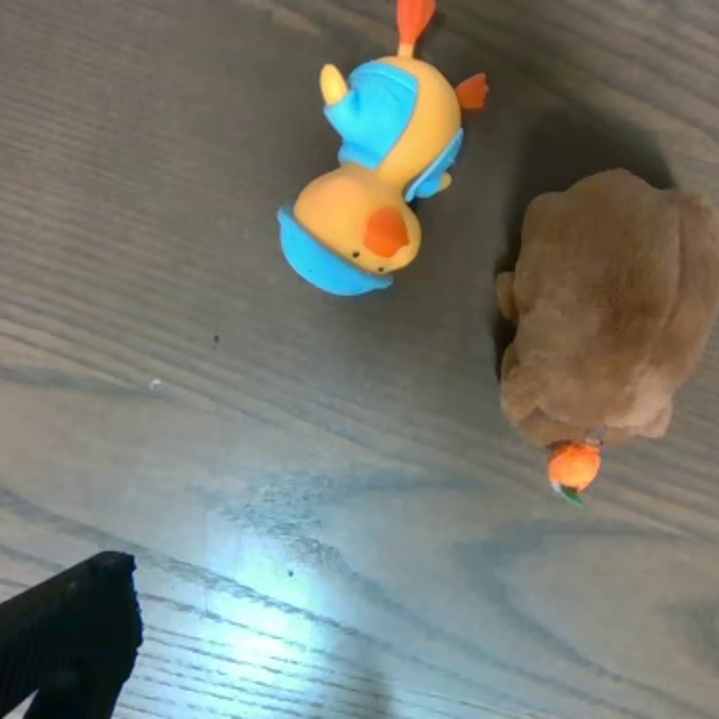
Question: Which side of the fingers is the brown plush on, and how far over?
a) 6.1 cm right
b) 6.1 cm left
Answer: a)

